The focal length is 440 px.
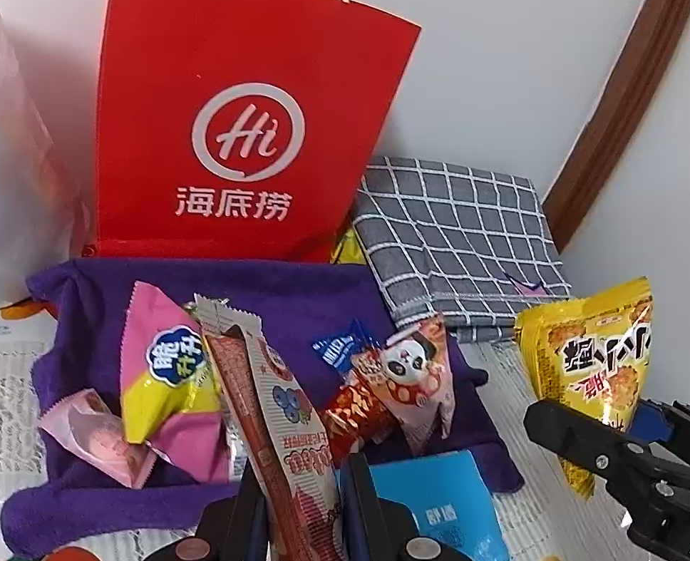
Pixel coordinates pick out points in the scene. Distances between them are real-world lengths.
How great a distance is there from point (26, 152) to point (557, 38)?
0.634m

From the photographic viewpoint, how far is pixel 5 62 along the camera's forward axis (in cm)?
20.4

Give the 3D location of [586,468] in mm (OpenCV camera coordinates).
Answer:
(90, 63, 131)

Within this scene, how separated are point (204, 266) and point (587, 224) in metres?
0.645

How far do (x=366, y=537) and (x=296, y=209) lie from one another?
32.4 cm

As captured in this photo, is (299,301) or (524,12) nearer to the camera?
(299,301)

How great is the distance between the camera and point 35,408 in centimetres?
24.1

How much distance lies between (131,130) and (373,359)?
24.7 centimetres

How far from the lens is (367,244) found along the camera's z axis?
43.3cm

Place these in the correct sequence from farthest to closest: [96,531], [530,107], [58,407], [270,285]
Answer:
[530,107] > [270,285] > [58,407] > [96,531]

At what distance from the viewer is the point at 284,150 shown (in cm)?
33.4

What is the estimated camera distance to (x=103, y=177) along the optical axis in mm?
287

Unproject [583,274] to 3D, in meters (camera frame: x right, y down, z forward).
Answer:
(0.425, -0.027, 0.702)

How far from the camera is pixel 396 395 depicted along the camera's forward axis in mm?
317

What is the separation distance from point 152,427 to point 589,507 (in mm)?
404

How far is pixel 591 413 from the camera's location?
0.149 metres

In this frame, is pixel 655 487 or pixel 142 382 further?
pixel 142 382

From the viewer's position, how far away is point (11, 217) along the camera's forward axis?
0.247 metres

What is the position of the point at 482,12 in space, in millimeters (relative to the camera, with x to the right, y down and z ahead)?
(171, -332, 444)

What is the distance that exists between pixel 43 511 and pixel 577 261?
81.2cm

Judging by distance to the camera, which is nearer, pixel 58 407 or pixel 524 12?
pixel 58 407

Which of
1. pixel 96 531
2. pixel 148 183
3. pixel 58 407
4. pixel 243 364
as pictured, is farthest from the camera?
pixel 148 183

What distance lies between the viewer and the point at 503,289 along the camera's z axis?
1.595 ft
